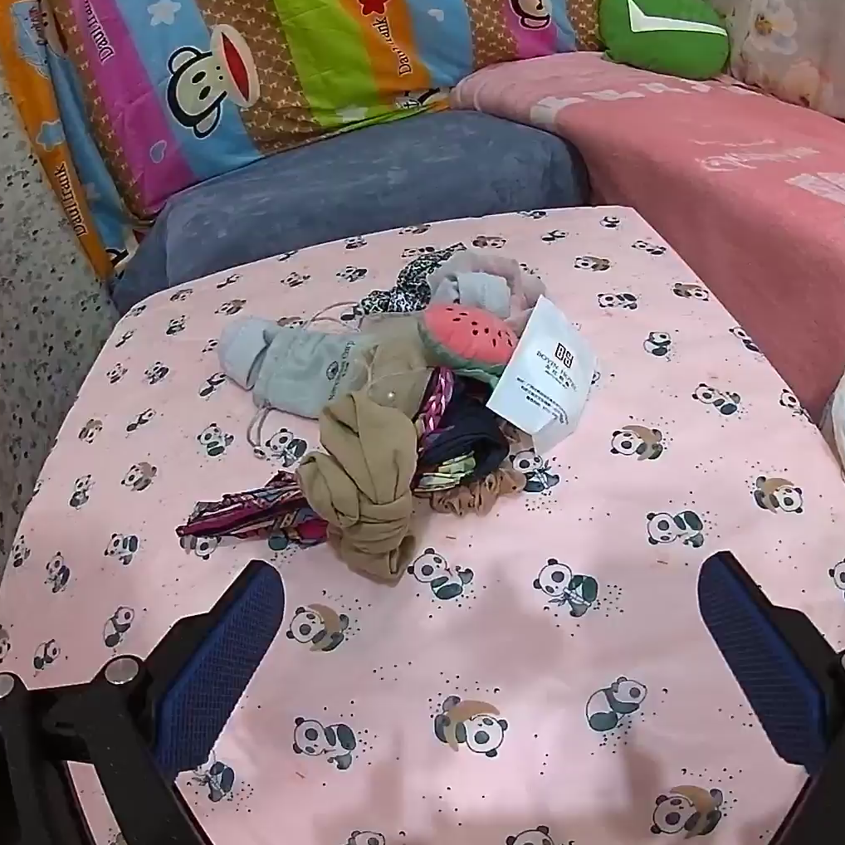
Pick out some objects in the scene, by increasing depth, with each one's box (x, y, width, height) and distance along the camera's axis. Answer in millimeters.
khaki knotted cloth: [296, 391, 122, 193]; 249 mm
brown scrunchie: [429, 466, 96, 49]; 296 mm
watermelon plush toy: [420, 304, 97, 83]; 303 mm
white paper tag: [486, 296, 111, 158]; 323 mm
blue cushion: [113, 110, 474, 202]; 771 mm

